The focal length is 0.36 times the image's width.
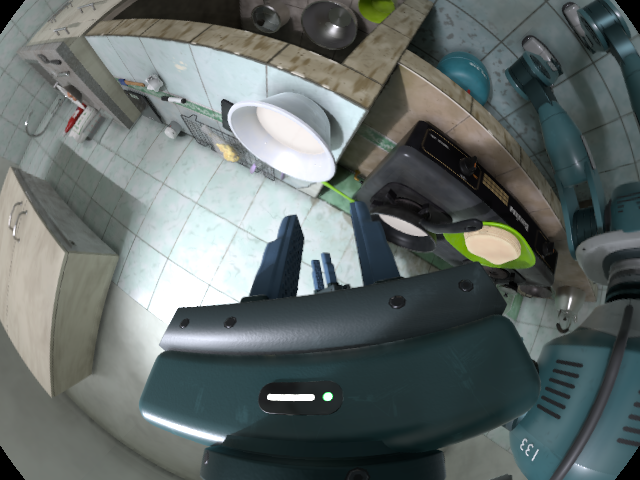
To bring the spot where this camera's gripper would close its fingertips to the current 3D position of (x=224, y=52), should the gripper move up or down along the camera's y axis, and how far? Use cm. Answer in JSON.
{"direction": "up", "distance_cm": 34.1}

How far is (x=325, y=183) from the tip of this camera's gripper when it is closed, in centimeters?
56.2

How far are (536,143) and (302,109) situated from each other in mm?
1274

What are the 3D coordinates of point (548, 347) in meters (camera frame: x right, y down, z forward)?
(0.318, 0.149, 0.178)

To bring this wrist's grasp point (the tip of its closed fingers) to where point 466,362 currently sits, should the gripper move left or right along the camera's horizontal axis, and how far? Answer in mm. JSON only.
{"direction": "right", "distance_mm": 27}

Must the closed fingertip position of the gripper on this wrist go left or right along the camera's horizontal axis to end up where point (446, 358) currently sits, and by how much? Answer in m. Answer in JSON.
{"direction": "right", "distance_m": 0.023}

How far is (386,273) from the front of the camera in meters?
0.084

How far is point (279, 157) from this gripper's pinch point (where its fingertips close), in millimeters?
410

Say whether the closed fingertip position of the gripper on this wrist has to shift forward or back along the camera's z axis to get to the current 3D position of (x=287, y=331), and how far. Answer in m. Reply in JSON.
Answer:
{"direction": "back", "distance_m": 0.094}

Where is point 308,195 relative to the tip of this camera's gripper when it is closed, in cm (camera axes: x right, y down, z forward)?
(-4.9, -16.3, 73.8)

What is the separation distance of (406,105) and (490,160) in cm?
26.6

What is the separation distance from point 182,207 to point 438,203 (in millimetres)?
898

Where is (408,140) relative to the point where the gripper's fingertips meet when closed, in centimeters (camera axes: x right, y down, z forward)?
(19.5, -21.1, 30.3)

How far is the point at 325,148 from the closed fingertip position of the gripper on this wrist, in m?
0.228

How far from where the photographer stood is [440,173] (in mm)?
444

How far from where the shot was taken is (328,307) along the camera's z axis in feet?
0.204

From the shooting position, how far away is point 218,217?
0.822m

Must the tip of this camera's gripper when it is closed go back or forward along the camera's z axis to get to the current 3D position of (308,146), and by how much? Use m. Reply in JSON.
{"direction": "forward", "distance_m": 0.304}

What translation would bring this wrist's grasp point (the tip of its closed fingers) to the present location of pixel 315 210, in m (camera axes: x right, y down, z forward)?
(-0.022, -0.102, 0.737)

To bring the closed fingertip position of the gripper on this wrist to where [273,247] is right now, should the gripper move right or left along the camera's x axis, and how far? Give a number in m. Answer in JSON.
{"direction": "left", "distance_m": 0.029}
